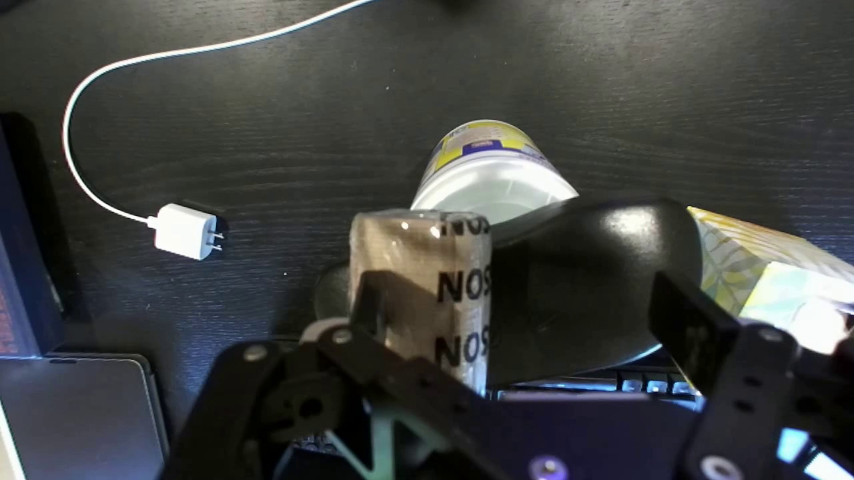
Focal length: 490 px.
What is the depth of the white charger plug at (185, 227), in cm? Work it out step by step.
Actual span: about 4.5 cm
Endpoints: (178, 254), (191, 209)
Span in the image = sqrt((191 - 178)^2 + (254 - 209)^2) = 47 px
Distance from the camera = focal length * actual span / span in the image = 490 * 4.5 / 47 = 46.9 cm
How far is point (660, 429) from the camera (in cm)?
8.9
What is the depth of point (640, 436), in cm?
8.7
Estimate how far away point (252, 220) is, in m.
0.475
